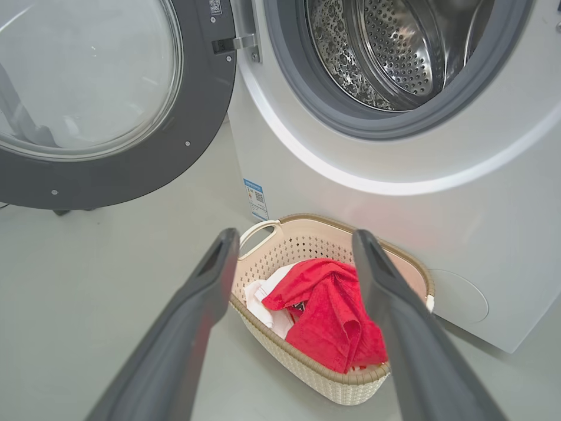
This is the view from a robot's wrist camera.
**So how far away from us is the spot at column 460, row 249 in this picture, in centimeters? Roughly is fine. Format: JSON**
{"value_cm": 40}

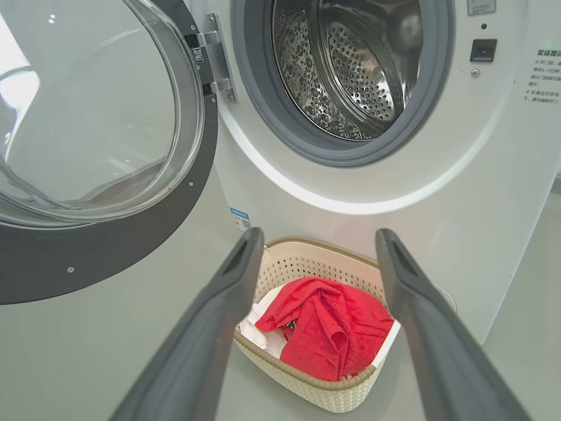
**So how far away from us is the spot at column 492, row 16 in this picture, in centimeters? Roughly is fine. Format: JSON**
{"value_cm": 27}

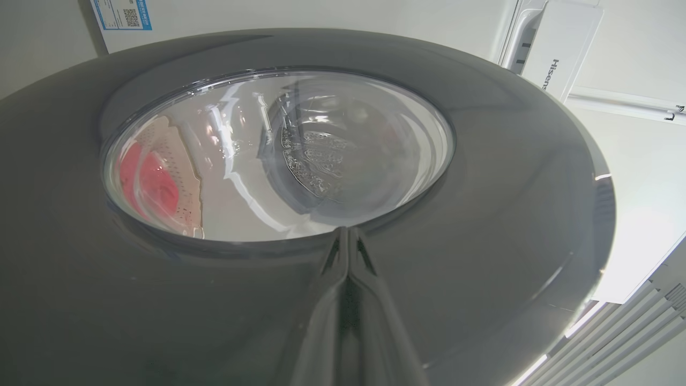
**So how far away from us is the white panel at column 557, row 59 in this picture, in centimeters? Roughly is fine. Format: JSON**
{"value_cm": 37}

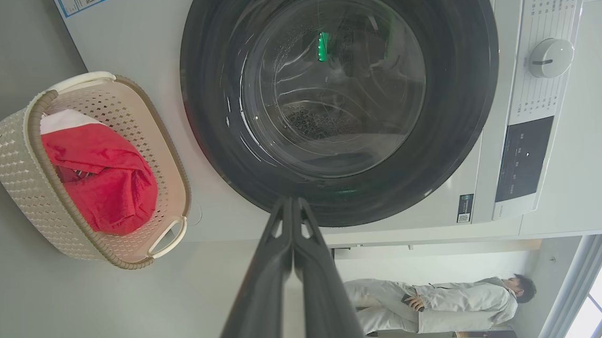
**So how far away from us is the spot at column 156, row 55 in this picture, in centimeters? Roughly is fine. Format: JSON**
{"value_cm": 44}

